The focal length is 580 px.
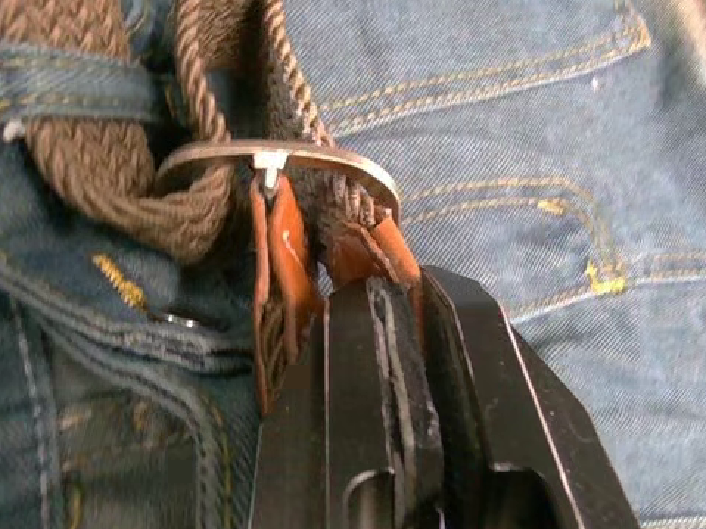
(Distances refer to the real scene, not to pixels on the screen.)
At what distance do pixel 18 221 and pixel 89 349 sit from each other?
0.99 inches

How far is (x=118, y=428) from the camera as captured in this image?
10.3 cm

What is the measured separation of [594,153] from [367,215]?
123mm

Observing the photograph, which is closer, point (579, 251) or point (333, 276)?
point (333, 276)

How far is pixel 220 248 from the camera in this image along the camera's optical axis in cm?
10.6

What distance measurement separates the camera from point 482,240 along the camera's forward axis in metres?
0.152

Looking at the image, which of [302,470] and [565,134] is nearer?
[302,470]

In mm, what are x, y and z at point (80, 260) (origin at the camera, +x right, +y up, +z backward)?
(-48, 1, -102)

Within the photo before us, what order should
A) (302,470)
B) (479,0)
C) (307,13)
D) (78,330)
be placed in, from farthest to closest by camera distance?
(479,0)
(307,13)
(78,330)
(302,470)

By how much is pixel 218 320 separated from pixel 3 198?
4.1cm

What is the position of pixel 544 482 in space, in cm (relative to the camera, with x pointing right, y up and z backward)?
(1.9, -2.1, -5.6)

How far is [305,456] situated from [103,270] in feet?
0.202

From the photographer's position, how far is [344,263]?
9.8 centimetres

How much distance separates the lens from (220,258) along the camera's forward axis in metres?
0.108

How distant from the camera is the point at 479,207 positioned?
0.507 ft

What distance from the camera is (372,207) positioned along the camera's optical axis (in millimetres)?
99

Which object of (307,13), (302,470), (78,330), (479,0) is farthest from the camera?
(479,0)

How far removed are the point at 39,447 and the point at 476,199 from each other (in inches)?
4.48

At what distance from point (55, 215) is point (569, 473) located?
3.62 inches

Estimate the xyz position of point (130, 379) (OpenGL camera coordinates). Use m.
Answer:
(-0.037, -0.019, -0.098)

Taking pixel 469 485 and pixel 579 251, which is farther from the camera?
pixel 579 251

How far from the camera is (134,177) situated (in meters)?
0.102

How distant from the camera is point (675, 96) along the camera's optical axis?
21.6cm
